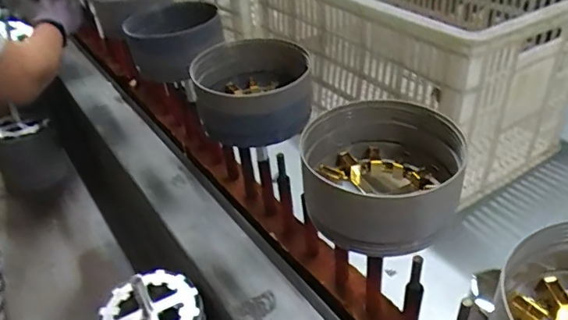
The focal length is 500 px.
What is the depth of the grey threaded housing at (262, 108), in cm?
57.8
